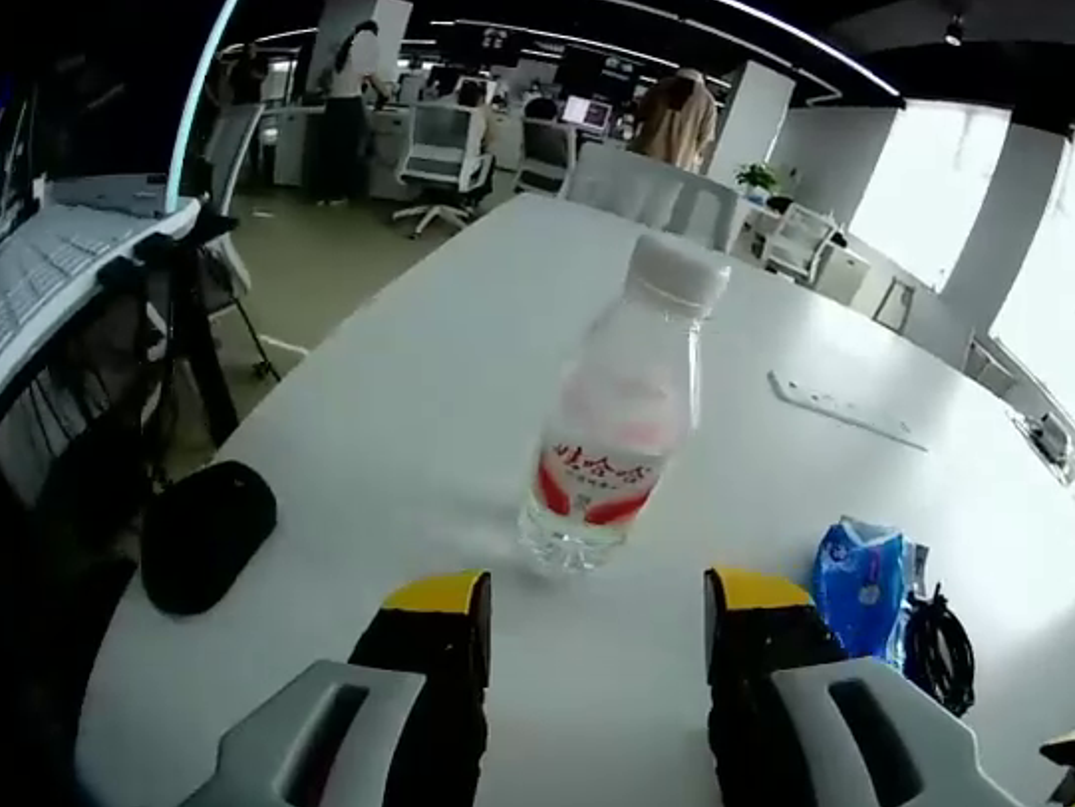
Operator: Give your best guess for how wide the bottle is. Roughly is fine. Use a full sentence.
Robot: The bottle measures 46 millimetres across.
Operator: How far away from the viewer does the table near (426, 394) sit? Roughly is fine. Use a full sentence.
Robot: The distance from the camera to the table is 287 millimetres.
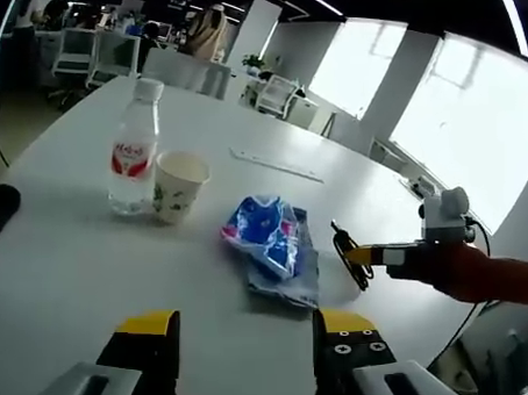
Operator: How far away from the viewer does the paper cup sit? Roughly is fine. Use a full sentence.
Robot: The distance from the camera to the paper cup is 280 millimetres.
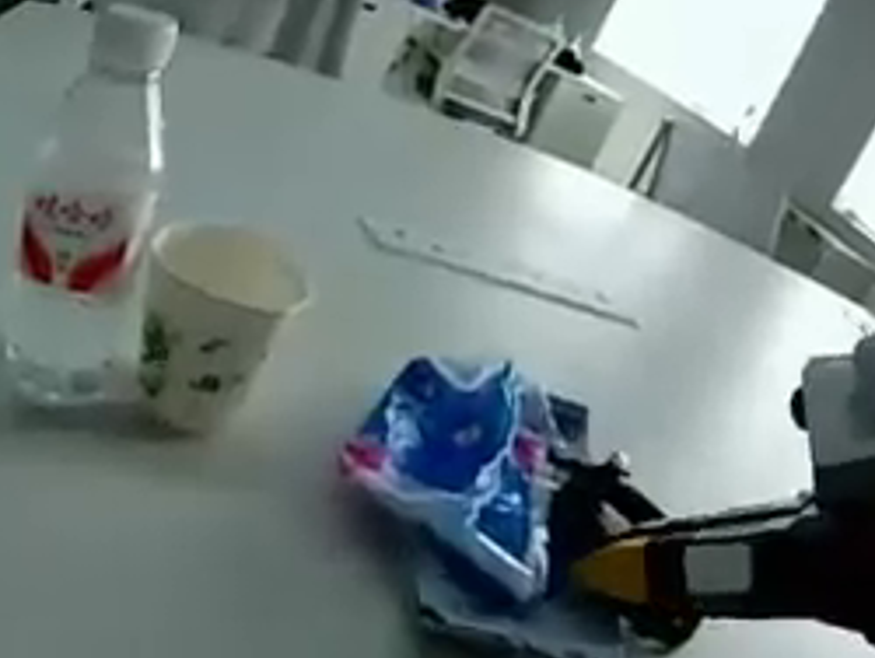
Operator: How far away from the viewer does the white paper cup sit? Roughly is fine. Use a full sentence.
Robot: The distance from the camera to the white paper cup is 294 millimetres.
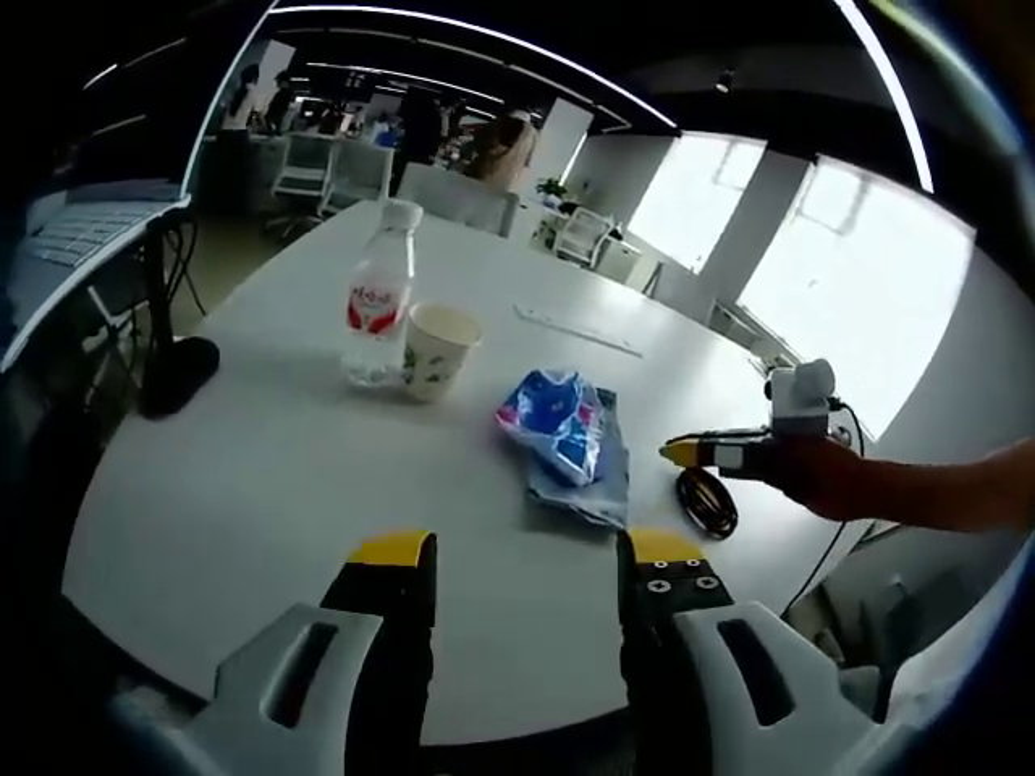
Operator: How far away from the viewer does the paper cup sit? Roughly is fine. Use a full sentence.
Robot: The distance from the camera to the paper cup is 284 millimetres.
